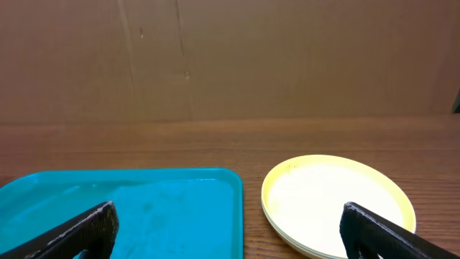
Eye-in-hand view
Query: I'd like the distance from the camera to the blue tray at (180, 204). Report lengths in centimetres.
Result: 35.0 cm
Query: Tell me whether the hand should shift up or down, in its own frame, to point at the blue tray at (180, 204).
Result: down
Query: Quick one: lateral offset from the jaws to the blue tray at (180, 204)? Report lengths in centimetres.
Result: 7.3 cm left
